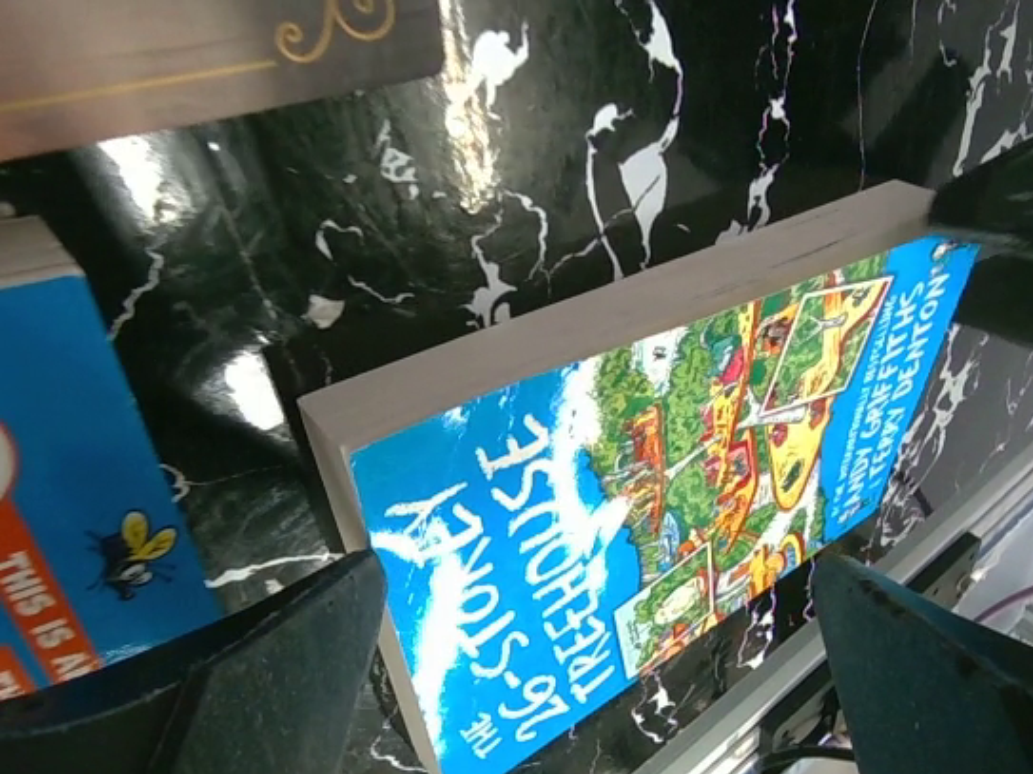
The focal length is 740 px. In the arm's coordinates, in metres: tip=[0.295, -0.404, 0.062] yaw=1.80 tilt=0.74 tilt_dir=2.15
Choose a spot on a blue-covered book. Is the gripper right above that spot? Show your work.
Blue-covered book: at (581, 514)
Going straight down, the gripper lands at: (531, 501)
Error right in the image ≈ 0.014 m
Error up in the image ≈ -0.011 m
Image right, in the arm's axes = (cos(yaw), sin(yaw)) = (cos(1.80), sin(1.80)) = (-0.227, 0.974)
Image up, in the arm's axes = (-sin(yaw), cos(yaw)) = (-0.974, -0.227)
Move = error right × image right + error up × image up = 0.014 × (-0.227, 0.974) + (-0.011) × (-0.974, -0.227) = (0.008, 0.016) m
New position = tip + move = (0.295, -0.404) + (0.008, 0.016) = (0.303, -0.388) m
Distance to move = √(0.008² + 0.016²) = 0.018 m
Lined up (within 0.02 m)? 0.018 < 0.02, so yes
